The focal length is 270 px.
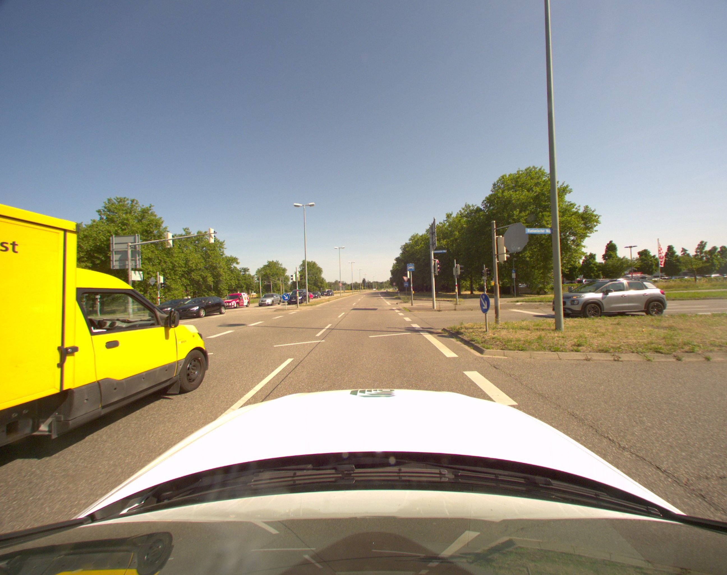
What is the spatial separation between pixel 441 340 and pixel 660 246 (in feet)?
175

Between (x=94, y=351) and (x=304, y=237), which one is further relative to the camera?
(x=304, y=237)

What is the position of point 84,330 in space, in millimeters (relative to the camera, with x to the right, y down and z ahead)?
(-3391, 520, 3241)

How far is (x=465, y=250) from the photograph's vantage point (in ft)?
124

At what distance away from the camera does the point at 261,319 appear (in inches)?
570

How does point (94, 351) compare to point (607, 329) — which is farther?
point (607, 329)

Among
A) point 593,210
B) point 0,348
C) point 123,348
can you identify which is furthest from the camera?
point 593,210

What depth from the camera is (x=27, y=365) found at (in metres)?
2.19

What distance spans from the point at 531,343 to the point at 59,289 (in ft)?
25.3

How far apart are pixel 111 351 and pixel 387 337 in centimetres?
663

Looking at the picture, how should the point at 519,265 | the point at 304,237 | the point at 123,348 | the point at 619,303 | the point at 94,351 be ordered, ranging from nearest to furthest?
the point at 94,351 < the point at 123,348 < the point at 619,303 < the point at 304,237 < the point at 519,265

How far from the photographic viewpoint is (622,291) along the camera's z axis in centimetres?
1138

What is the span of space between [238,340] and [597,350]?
9.43 m

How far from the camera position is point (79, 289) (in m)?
2.77

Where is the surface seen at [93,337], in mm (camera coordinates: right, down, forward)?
(-2899, 533, 2864)

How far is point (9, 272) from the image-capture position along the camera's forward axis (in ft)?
6.76

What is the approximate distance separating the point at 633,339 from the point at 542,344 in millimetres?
2338

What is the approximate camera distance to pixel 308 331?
9.97 m

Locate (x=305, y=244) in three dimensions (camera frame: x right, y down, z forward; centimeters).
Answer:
(-650, -418, 2780)

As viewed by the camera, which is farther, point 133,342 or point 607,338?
point 607,338

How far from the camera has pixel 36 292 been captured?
232 centimetres

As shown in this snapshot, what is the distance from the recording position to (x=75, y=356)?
2545 mm

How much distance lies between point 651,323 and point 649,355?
4.48m
